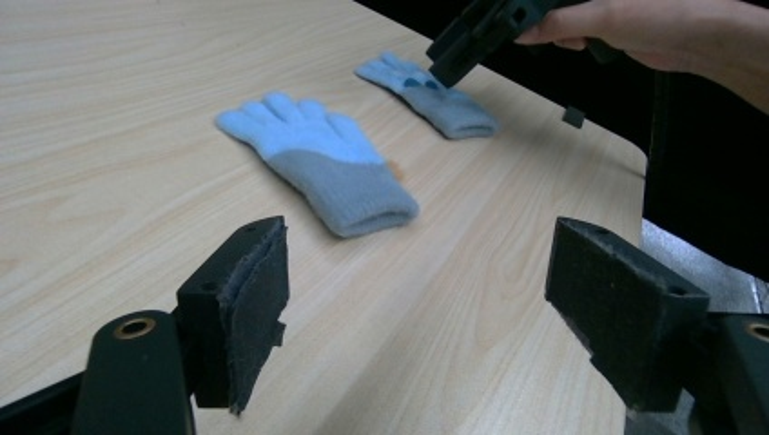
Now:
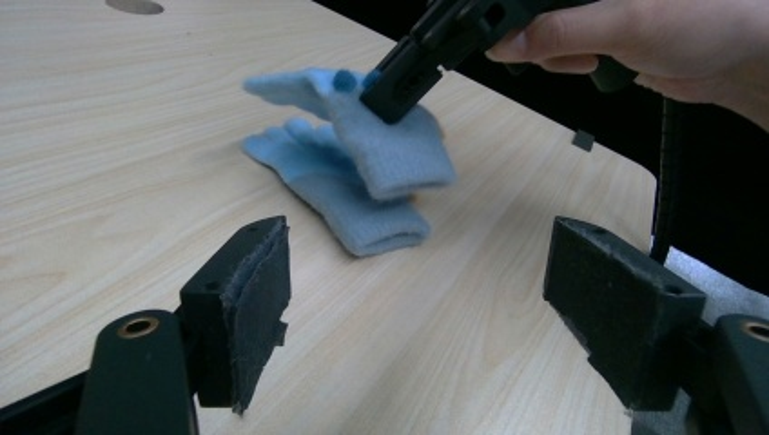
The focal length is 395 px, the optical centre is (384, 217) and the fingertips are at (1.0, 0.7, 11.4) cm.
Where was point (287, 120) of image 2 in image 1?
[266, 95]
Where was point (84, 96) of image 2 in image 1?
[39, 68]
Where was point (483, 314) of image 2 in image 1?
[474, 296]
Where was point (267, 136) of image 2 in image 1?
[244, 111]
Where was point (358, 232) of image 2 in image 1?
[342, 212]
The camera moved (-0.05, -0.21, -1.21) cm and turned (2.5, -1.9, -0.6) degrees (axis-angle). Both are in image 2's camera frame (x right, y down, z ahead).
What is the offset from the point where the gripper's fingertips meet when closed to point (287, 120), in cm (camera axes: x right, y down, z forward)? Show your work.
Same point in image 1: (266, 95)
Lens distortion: small
Corrected for the turn = (266, 95) rotated by (-2.5, 1.9, 0.6) degrees = (283, 114)
Disparity in y = 114 - 120 = -6 px, too small to triangulate
Depth ~ 28.8 cm
Right of the camera = (x - centre x) * depth / focal length = (287 - 384) * 28.8 / 395 = -7.1 cm
Down from the camera = (y - centre y) * depth / focal length = (120 - 217) * 28.8 / 395 = -7.1 cm
Offset = (right, down, depth) - fingertips = (-7.1, -7.1, 28.8) - (1.0, 0.7, 11.4) = (-8.1, -7.8, 17.4) cm
Is that point where the fingertips would close? no
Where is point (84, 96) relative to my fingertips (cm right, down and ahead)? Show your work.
Same point in image 1: (39, 68)
Lens distortion: small
Corrected for the turn = (39, 68) rotated by (-2.5, 1.9, 0.6) degrees = (68, 88)
Disparity in x = 68 - 84 = -16 px
Pixels from centre = 68 - 384 = -316 px
Depth = (focal length * move right - pixels from centre * move ahead) / disparity = (395 * (-0.05) - (-316) * (-1.21)) / (-16) = (-19.75 - 382.36) / (-16) = -402.11 / (-16) = 25.1 cm
Right of the camera ~ -19.3 cm
Down from the camera ~ -7.8 cm
Offset = (right, down, depth) - fingertips = (-19.3, -7.8, 25.1) - (1.0, 0.7, 11.4) = (-20.3, -8.5, 13.7) cm
Is that point where the fingertips would close? no
